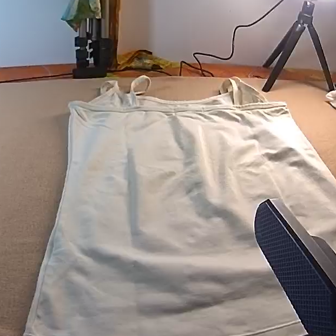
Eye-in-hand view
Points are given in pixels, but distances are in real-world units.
A straight line from the spot at column 199, row 61 to the spot at column 259, row 13 would be 187mm long.
Between the spot at column 199, row 61 and the spot at column 109, row 145, the more distant from the lens is the spot at column 199, row 61.
The range from the camera to the spot at column 137, row 97 is 569mm.
Of the spot at column 56, row 233 and the spot at column 259, row 13, the camera is farther from the spot at column 259, row 13.
